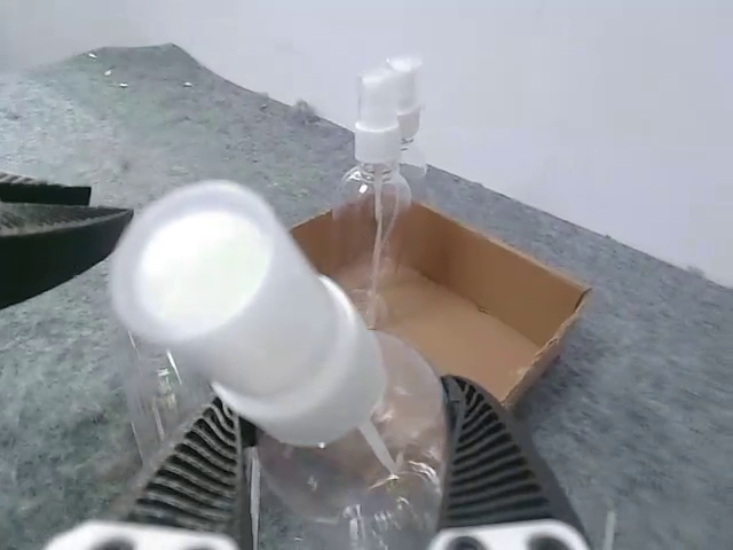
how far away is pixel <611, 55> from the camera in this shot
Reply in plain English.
About 15.2 inches from the camera.

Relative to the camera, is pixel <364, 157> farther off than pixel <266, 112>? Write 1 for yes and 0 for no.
0

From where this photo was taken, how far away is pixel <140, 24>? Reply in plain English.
That's 27.5 inches.

